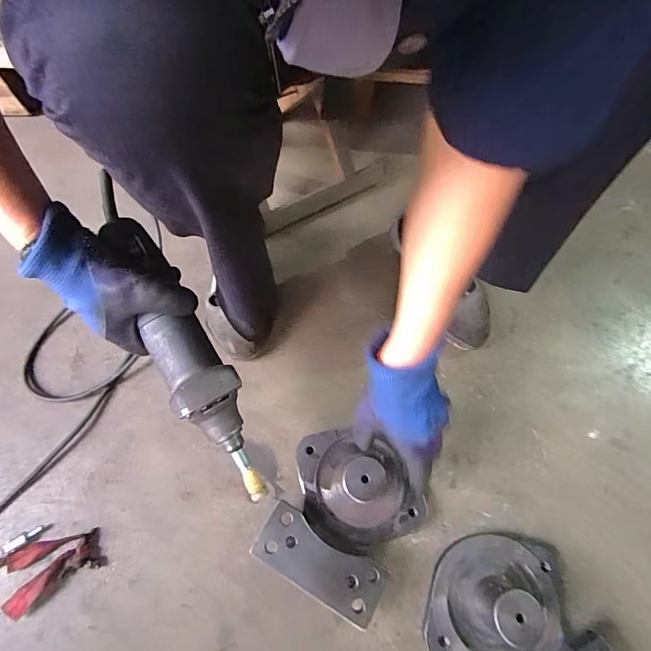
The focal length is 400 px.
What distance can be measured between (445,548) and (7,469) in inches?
21.74

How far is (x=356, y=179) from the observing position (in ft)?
2.231

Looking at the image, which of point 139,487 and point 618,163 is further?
point 139,487

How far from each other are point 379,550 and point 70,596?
356 mm

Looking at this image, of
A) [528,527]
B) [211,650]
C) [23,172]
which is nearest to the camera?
[23,172]

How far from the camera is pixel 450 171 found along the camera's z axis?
29.0 cm

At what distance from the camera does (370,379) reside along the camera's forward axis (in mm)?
398

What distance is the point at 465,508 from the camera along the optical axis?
499 millimetres

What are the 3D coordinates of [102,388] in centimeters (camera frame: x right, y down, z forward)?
(-29.9, 8.4, 53.8)

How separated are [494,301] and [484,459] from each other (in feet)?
0.743

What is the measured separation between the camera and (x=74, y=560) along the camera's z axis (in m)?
0.462

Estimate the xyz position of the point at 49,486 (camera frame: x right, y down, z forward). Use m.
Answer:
(-0.344, 0.201, 0.502)

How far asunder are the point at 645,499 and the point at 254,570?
0.493 meters

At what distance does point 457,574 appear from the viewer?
462mm

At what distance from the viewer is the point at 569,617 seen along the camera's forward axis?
0.443 meters

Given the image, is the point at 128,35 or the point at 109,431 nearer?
the point at 128,35

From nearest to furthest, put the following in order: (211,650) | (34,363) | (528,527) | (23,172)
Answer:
(23,172), (211,650), (528,527), (34,363)

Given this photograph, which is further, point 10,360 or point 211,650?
point 10,360

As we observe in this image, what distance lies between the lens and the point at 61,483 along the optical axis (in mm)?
503

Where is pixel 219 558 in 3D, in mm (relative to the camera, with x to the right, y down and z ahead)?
(-124, 272, 471)

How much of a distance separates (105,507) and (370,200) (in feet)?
1.919

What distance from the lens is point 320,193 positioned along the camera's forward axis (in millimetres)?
677

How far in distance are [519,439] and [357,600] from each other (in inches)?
11.30
